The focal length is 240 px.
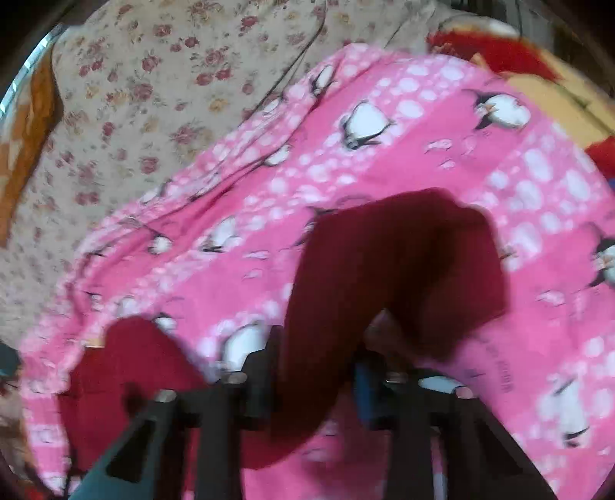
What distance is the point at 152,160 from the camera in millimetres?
234

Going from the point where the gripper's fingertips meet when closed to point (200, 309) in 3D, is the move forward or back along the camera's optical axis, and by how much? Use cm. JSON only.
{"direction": "forward", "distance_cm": 5.3}

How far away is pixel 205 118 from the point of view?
22.6 cm

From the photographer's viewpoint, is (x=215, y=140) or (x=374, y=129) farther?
(x=215, y=140)

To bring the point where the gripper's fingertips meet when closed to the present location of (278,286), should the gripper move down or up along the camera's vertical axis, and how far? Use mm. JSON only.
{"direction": "up", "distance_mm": 28}

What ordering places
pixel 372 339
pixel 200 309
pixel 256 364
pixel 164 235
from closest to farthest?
pixel 256 364 < pixel 372 339 < pixel 200 309 < pixel 164 235

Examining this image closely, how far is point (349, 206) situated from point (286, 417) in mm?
138

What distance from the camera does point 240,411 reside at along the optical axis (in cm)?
6.6

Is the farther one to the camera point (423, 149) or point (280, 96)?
point (280, 96)

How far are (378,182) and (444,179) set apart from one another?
0.162 feet

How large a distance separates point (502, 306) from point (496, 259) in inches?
0.91

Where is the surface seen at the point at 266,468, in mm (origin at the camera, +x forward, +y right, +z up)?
(97, -24, -109)

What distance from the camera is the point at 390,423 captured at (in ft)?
0.20

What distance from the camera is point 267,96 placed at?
21.9 cm

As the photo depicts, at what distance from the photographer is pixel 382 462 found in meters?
0.08

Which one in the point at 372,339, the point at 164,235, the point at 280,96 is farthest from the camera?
the point at 164,235

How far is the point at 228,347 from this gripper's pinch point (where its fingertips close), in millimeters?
60

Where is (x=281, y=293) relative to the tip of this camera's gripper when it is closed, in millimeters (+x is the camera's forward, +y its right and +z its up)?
(21, -19, 24)

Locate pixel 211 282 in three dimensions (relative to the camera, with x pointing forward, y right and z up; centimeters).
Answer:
(19.3, -8.5, -0.8)

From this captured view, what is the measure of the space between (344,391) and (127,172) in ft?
1.17

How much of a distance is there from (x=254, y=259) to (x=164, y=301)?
0.12 metres

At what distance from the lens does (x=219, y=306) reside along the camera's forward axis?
0.17m

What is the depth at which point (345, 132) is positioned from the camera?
0.586ft

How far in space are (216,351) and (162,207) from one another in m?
0.20

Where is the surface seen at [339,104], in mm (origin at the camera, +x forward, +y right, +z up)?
(185, 29, 162)

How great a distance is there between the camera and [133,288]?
25.6 cm

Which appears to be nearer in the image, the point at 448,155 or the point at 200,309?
the point at 448,155
